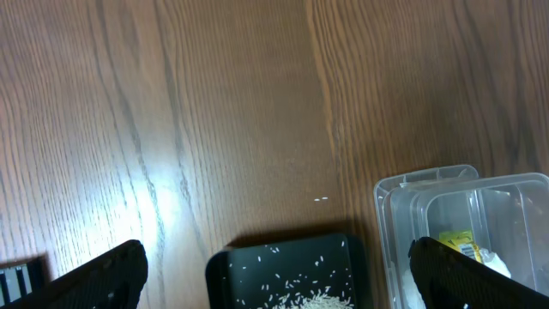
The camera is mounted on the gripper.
What's the horizontal offset of the black tray at (x=290, y=257) from the tool tip in this view (centimeters)? Roughly is fine. -> 2 centimeters right
How far should I advance the hand so its fingertips are level with the black tray at (x=290, y=257) (centimeters)? Roughly is fine. -> roughly 20 centimeters
